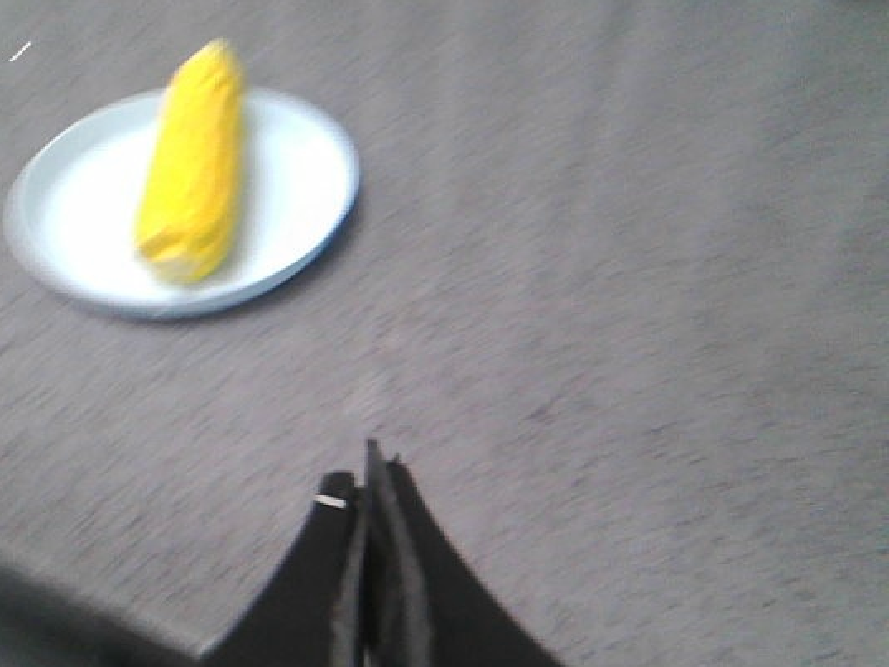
**Question:** Ignore everything else; how wide is the corn at pixel <191, 158>?
A) 2.6 cm
B) 4.7 cm
C) 1.4 cm
D) 0.7 cm
**Answer:** B

**Question:** Estimate the camera's range to the plate at pixel <293, 179>.
A) 71.3 cm
B) 48.3 cm
**Answer:** B

**Question:** depth of the corn at pixel <191, 158>
A) 42.4 cm
B) 22.3 cm
C) 11.8 cm
**Answer:** A

